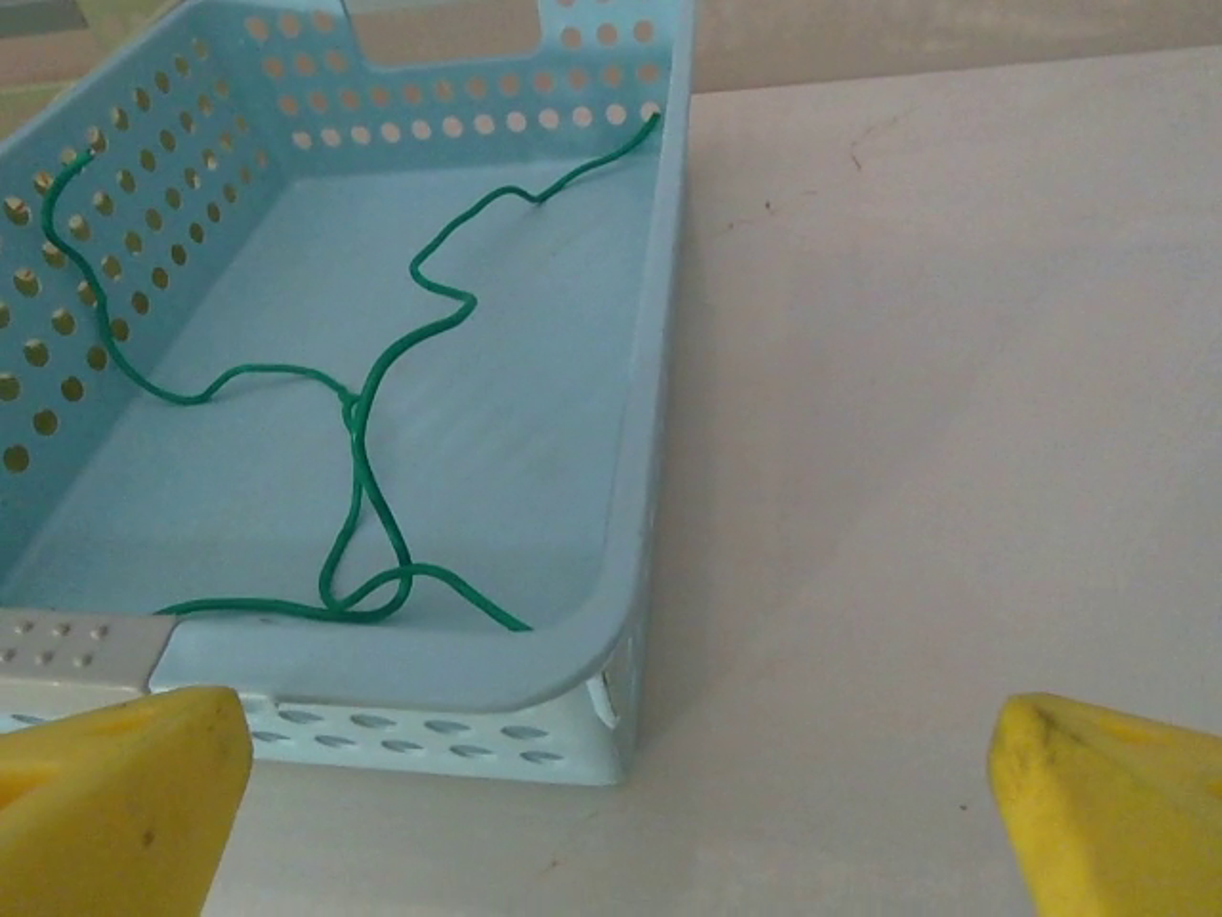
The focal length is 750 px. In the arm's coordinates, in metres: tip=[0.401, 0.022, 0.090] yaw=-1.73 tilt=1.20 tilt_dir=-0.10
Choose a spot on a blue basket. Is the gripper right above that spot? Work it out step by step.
Blue basket: at (650, 383)
Where the gripper would land: (663, 876)
Error right in the picture ≈ 0.006 m
Error up in the picture ≈ 0.057 m
Picture right, in the arm's axes = (cos(yaw), sin(yaw)) = (cos(-1.73), sin(-1.73)) = (-0.159, -0.987)
Picture up, in the arm's axes = (-sin(yaw), cos(yaw)) = (0.987, -0.159)
Move = error right × picture right + error up × picture up = 0.006 × (-0.159, -0.987) + 0.057 × (0.987, -0.159) = (0.055, -0.015) m
Goal = tip + move = (0.401, 0.022) + (0.055, -0.015) = (0.456, 0.007) m
Length of the move = √(0.055² + (-0.015)²) = 0.057 m
Lined up (within 0.02 m)? 0.057 ≥ 0.02, so no
